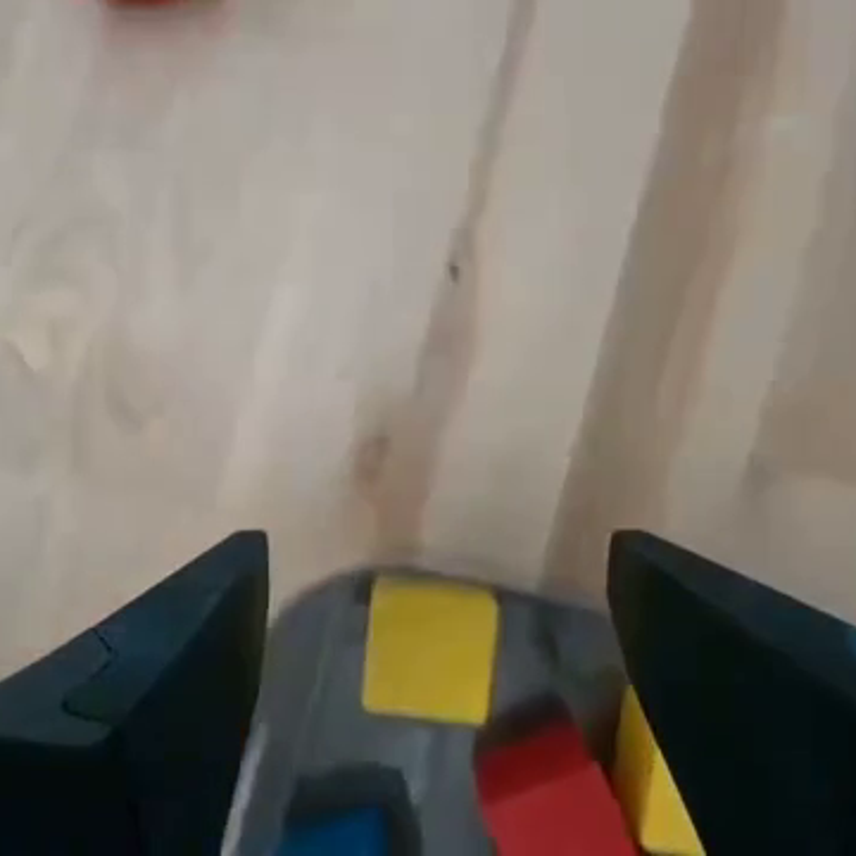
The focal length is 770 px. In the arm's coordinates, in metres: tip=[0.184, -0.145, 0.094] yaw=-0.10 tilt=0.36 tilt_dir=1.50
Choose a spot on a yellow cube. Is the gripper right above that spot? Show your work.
Yellow cube: pixel (431, 640)
Going straight down, the gripper lands at: (402, 506)
Gap right in the image: about 0.006 m
Gap up in the image: about -0.029 m
Image right, in the arm's axes = (cos(yaw), sin(yaw)) = (cos(-0.10), sin(-0.10)) = (0.995, -0.100)
Image up, in the arm's axes = (-sin(yaw), cos(yaw)) = (0.100, 0.995)
Move = gap right * image right + gap up * image up = 0.006 * (0.995, -0.100) + (-0.029) * (0.100, 0.995) = (0.003, -0.029) m
Target = tip + move = (0.184, -0.145) + (0.003, -0.029) = (0.187, -0.174) m
Length of the move = sqrt(0.003^2 + (-0.029)^2) = 0.029 m
Lined up (within 0.02 m)? 0.029 >= 0.02, so no
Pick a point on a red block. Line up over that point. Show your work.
Red block: pixel (552, 816)
Going straight down, the gripper lands at: (402, 506)
Gap right in the image: about 0.034 m
Gap up in the image: about -0.069 m
Image right, in the arm's axes = (cos(yaw), sin(yaw)) = (cos(-0.10), sin(-0.10)) = (0.995, -0.100)
Image up, in the arm's axes = (-sin(yaw), cos(yaw)) = (0.100, 0.995)
Move = gap right * image right + gap up * image up = 0.034 * (0.995, -0.100) + (-0.069) * (0.100, 0.995) = (0.027, -0.072) m
Target = tip + move = (0.184, -0.145) + (0.027, -0.072) = (0.211, -0.217) m
Length of the move = sqrt(0.027^2 + (-0.072)^2) = 0.077 m
Lined up before the move (within 0.02 m)? 0.077 >= 0.02, so no
